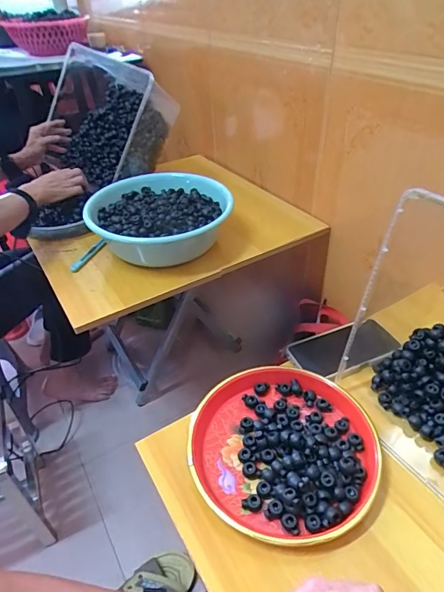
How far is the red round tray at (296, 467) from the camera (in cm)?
48.9
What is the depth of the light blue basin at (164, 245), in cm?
84.9
